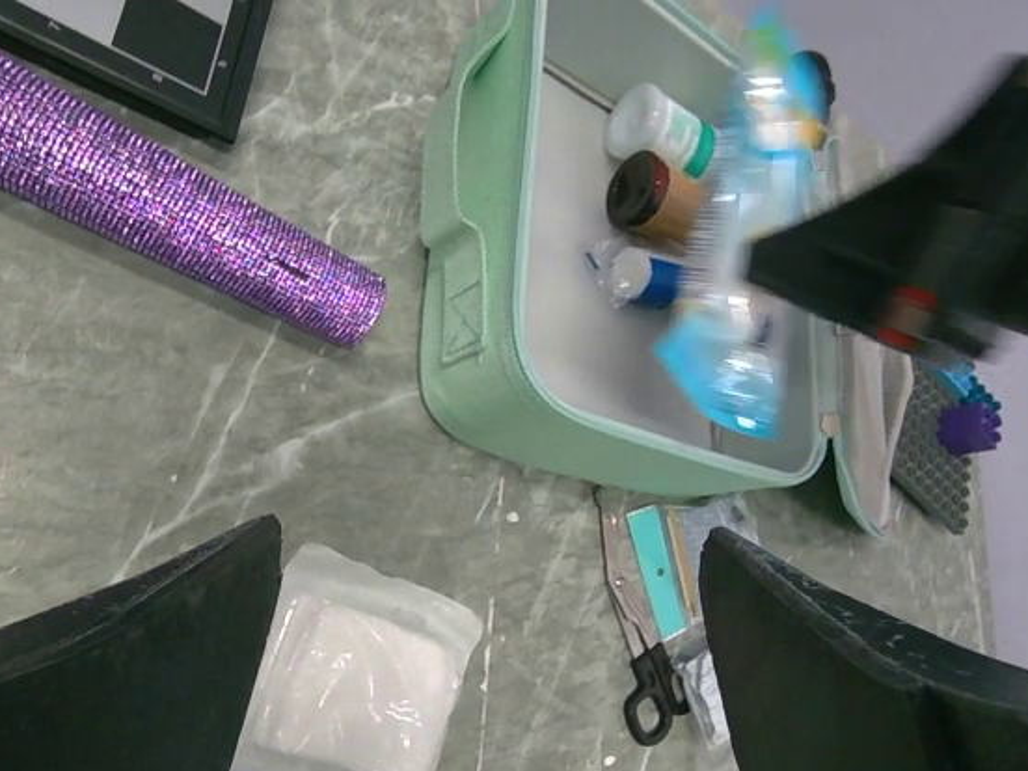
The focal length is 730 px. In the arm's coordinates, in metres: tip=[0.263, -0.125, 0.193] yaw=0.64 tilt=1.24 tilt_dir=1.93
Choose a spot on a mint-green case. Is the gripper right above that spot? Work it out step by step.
Mint-green case: at (522, 324)
Spot straight below the gripper: (219, 585)
Gap right in the image ≈ 0.083 m
Gap up in the image ≈ 0.104 m
Image right, in the arm's axes = (cos(yaw), sin(yaw)) = (cos(0.64), sin(0.64)) = (0.802, 0.597)
Image up, in the arm's axes = (-sin(yaw), cos(yaw)) = (-0.597, 0.802)
Move = gap right * image right + gap up * image up = 0.083 * (0.802, 0.597) + 0.104 * (-0.597, 0.802) = (0.004, 0.133) m
New position = tip + move = (0.263, -0.125) + (0.004, 0.133) = (0.267, 0.008) m
Distance to move = sqrt(0.004^2 + 0.133^2) = 0.133 m
Lined up (within 0.02 m)? 0.133 >= 0.02, so no
